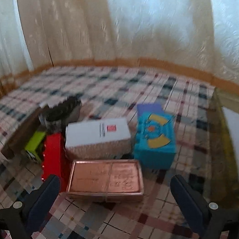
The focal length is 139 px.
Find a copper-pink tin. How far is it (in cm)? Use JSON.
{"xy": [105, 180], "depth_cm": 12.8}
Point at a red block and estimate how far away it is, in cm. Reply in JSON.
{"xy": [52, 158], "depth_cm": 13.4}
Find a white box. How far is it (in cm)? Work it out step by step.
Position in the image: (97, 132)
Opposite edges: (65, 142), (132, 137)
Size in the image = √((132 - 65)² + (142 - 137)²) = 67 px
Real size ≈ 7.7 cm
Distance from the camera = focal length · real size / size in the image = 139 · 7.7 / 67 = 16.0 cm
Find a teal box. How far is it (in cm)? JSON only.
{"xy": [155, 138], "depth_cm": 14.1}
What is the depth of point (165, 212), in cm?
11.4
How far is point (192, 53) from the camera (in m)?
0.264
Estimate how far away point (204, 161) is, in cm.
14.8
